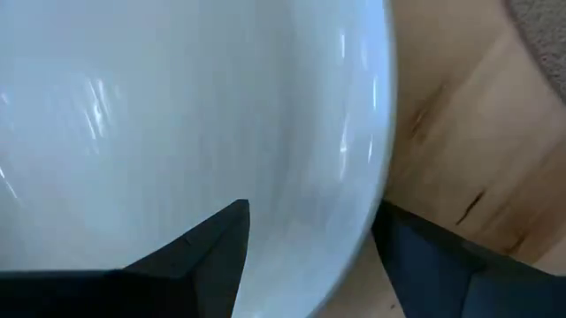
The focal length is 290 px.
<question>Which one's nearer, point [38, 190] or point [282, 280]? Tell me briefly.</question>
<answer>I'd say point [282, 280].</answer>
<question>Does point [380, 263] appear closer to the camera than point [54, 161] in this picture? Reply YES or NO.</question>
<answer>YES.</answer>
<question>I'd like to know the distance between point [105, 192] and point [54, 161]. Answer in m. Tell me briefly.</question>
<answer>Somewhere around 0.033 m.</answer>
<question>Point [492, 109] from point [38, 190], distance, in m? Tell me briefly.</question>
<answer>It comes to 0.212 m.</answer>
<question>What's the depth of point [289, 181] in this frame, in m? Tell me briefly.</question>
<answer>That's 0.111 m.</answer>
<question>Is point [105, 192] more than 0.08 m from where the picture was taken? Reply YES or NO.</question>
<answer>YES.</answer>
